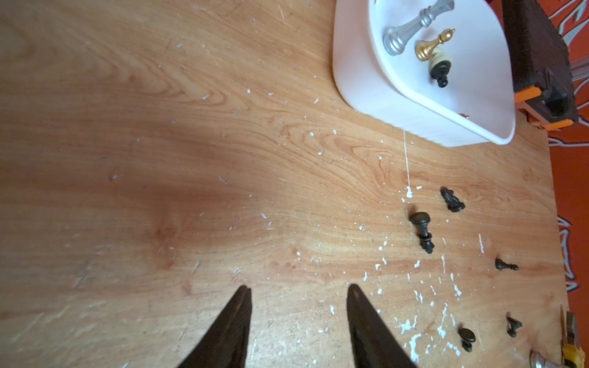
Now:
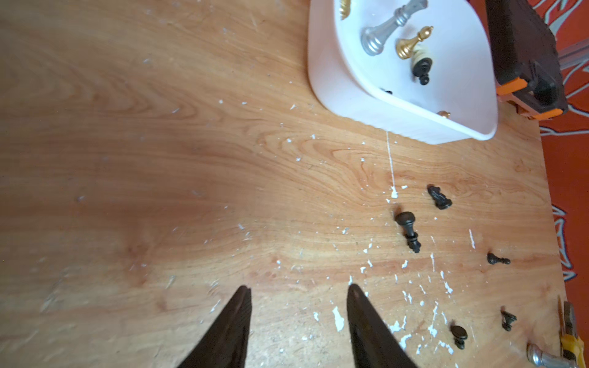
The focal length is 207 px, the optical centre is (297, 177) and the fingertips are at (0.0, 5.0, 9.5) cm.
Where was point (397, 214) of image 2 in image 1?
[411, 214]
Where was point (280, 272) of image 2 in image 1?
[299, 263]
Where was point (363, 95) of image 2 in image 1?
[390, 91]
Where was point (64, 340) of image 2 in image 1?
[94, 316]
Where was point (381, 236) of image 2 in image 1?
[395, 234]
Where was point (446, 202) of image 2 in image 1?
[459, 205]
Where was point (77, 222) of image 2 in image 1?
[110, 201]
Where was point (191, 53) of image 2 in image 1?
[222, 41]
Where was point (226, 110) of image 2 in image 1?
[253, 99]
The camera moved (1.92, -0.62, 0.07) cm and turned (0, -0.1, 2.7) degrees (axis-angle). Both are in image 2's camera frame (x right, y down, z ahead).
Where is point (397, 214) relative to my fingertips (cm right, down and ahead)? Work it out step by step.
Match in image 1: (411, 214)
Lens distortion: small
Corrected for the turn = (411, 214) rotated by (0, 0.1, -2.7) degrees = (413, 209)
Disparity in x = 413 - 397 = 16 px
Pixels from centre = 413 - 297 = 116 px
Depth = (focal length × move right - pixels from centre × move ahead) / disparity = (207 × 1.92 - 116 × 0.07) / 16 = (397.44 - 8.12) / 16 = 389.32 / 16 = 24.3 cm
Right of the camera ≈ 11.7 cm
Down from the camera ≈ 4.1 cm
From the fingertips = (right, down, depth) - fingertips = (11.7, 4.1, 24.3) - (0.0, 5.0, 9.5) = (11.7, -0.9, 14.8) cm
Between the fingers? no
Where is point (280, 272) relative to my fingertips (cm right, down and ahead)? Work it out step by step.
Match in image 1: (299, 263)
Lens distortion: small
Corrected for the turn = (299, 263) rotated by (0, 0.1, -2.7) degrees = (303, 263)
Disparity in x = 303 - 280 = 23 px
Pixels from centre = 303 - 297 = 6 px
Depth = (focal length × move right - pixels from centre × move ahead) / disparity = (207 × 1.92 - 6 × 0.07) / 23 = (397.44 - 0.42) / 23 = 397.02 / 23 = 17.3 cm
Right of the camera ≈ -1.5 cm
Down from the camera ≈ 7.4 cm
From the fingertips = (right, down, depth) - fingertips = (-1.5, 7.4, 17.3) - (0.0, 5.0, 9.5) = (-1.5, 2.4, 7.8) cm
Between the fingers? no
